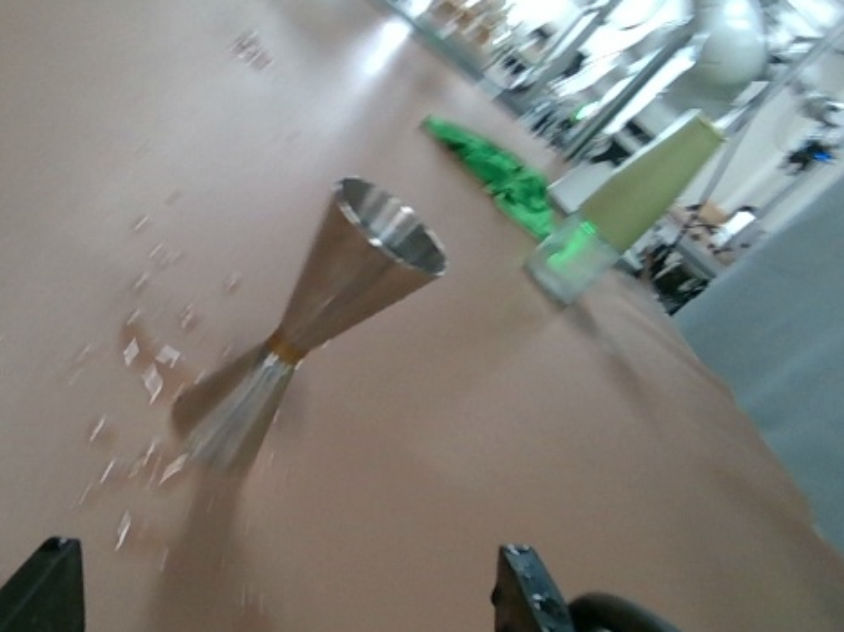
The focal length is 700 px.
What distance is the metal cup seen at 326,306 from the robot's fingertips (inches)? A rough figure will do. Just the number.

3

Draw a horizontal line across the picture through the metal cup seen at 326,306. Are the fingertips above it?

no

